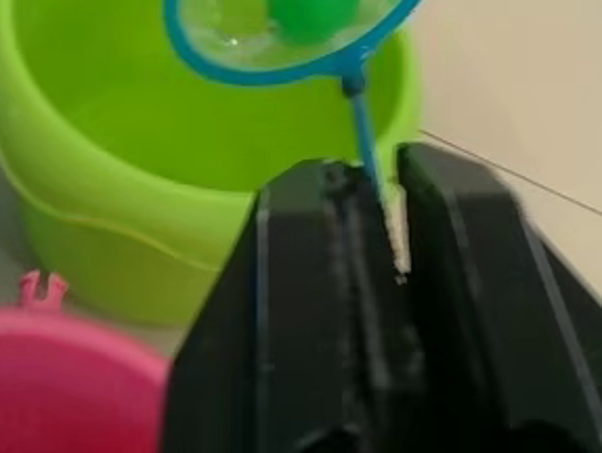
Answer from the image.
[request] What's the depth of point (353, 24) in this frame?
[A] 33.7 cm
[B] 60.2 cm
[C] 18.8 cm
[reply] C
[request] Which is closer: point (315, 42), point (481, 254)?
[A] point (315, 42)
[B] point (481, 254)
[reply] B
[request] camera to point (40, 193) distance pls
[A] 6.4 cm
[B] 11.1 cm
[C] 19.2 cm
[D] 33.1 cm
[reply] C
[request] Which has the larger depth value, point (158, 259) or point (559, 277)?
[A] point (158, 259)
[B] point (559, 277)
[reply] A
[request] How much distance separates the camera from point (105, 179)?
[A] 28.7 cm
[B] 18.5 cm
[reply] B
